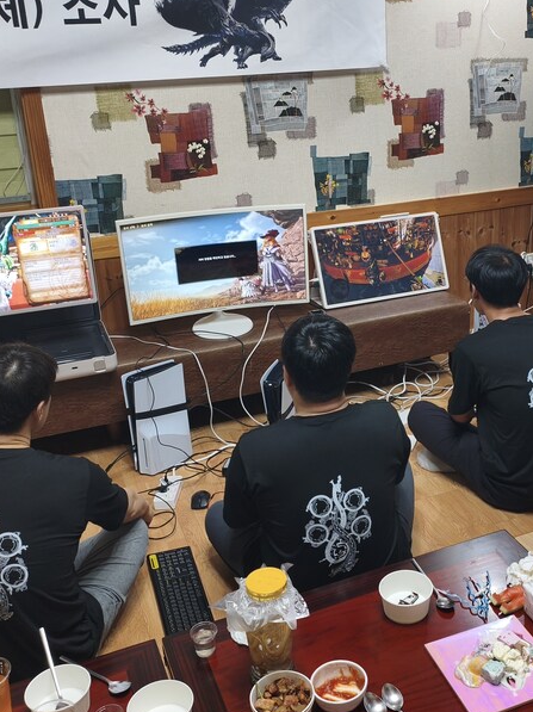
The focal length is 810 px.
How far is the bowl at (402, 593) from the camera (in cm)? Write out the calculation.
Edge pixels: (377, 590), (434, 590)
Physical size parallel to the image plane ≈ 13.0 cm
Size in pixels = 434 - 377 = 57 px
Depth = focal length × physical size / size in pixels = 810 × 13.0 / 57 = 184.7 cm
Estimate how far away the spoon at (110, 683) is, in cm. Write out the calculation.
Edge pixels: (59, 659), (131, 687)
Physical size parallel to the image plane ≈ 16.5 cm
Size in pixels = √((131 - 59)² + (687 - 659)²) = 77 px
Depth = focal length × physical size / size in pixels = 810 × 16.5 / 77 = 173.6 cm
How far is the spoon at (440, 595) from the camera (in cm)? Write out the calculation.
Edge pixels: (409, 559), (457, 605)
Physical size parallel to the image plane ≈ 15.3 cm
Size in pixels = √((457 - 409)² + (605 - 559)²) = 66 px
Depth = focal length × physical size / size in pixels = 810 × 15.3 / 66 = 187.8 cm
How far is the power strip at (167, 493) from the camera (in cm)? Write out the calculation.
Edge pixels: (171, 475), (161, 511)
Physical size parallel to the image plane ≈ 13.6 cm
Size in pixels = √((171 - 161)² + (511 - 475)²) = 37 px
Depth = focal length × physical size / size in pixels = 810 × 13.6 / 37 = 297.7 cm
